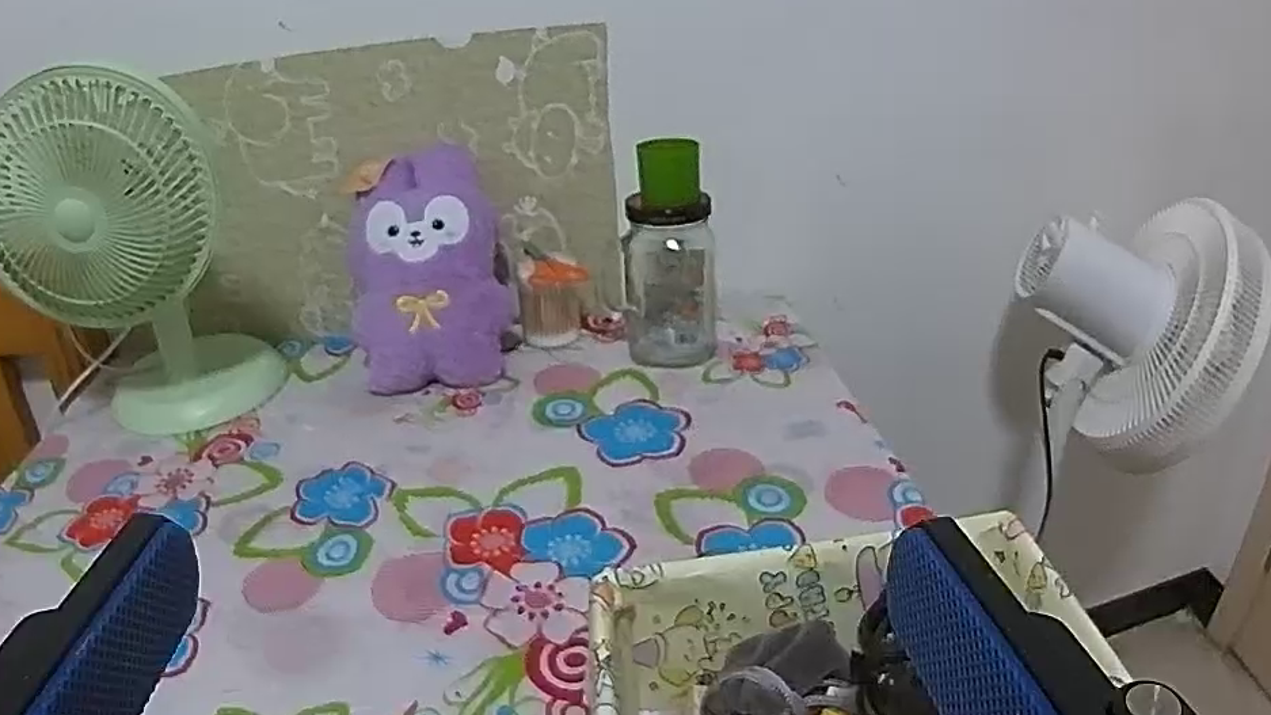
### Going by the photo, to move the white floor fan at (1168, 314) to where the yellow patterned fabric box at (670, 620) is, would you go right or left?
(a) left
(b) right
a

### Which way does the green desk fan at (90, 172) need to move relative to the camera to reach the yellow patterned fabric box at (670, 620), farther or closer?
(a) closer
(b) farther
a

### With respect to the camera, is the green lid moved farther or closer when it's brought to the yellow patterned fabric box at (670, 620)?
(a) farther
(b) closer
b

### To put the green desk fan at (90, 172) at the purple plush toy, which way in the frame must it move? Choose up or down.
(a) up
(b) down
b

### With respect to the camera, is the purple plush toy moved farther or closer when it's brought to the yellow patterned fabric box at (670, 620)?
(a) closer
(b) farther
a

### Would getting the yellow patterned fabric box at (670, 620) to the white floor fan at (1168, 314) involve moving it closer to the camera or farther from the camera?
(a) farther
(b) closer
a

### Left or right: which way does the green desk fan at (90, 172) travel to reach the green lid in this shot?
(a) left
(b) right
b

